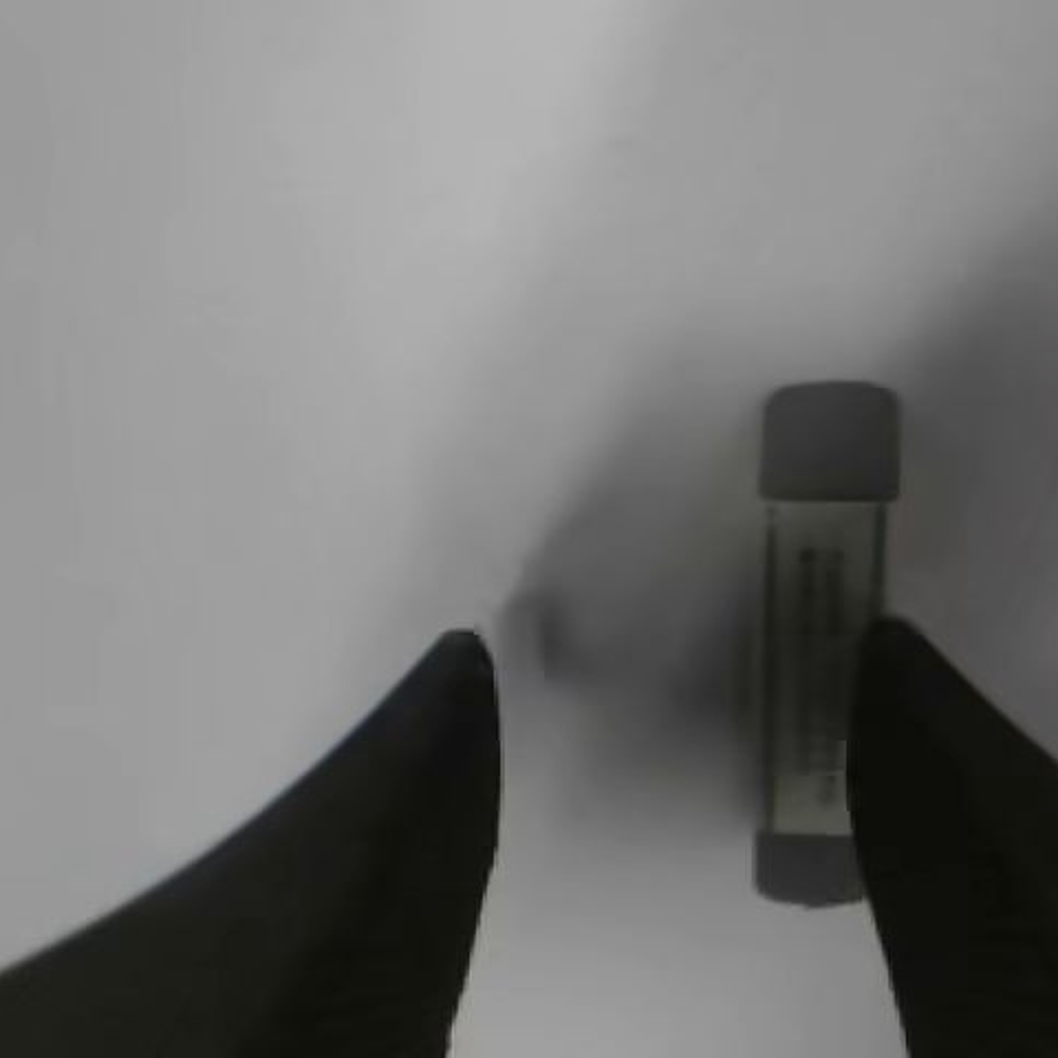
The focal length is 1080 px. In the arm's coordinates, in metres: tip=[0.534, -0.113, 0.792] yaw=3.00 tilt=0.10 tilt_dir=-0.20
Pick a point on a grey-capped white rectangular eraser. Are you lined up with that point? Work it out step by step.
Grey-capped white rectangular eraser: pixel (823, 642)
Where the gripper would land: (680, 709)
Gap right in the image ~ 0.016 m
Gap up in the image ~ 0.010 m
Image right, in the arm's axes = (cos(yaw), sin(yaw)) = (cos(3.00), sin(3.00)) = (-0.990, 0.141)
Image up, in the arm's axes = (-sin(yaw), cos(yaw)) = (-0.141, -0.990)
Move = gap right * image right + gap up * image up = 0.016 * (-0.990, 0.141) + 0.010 * (-0.141, -0.990) = (-0.017, -0.008) m
New position = tip + move = (0.534, -0.113) + (-0.017, -0.008) = (0.517, -0.121) m
Length of the move = sqrt((-0.017)**2 + (-0.008)**2) = 0.019 m
Lined up (within 0.02 m)? 0.019 < 0.02, so yes
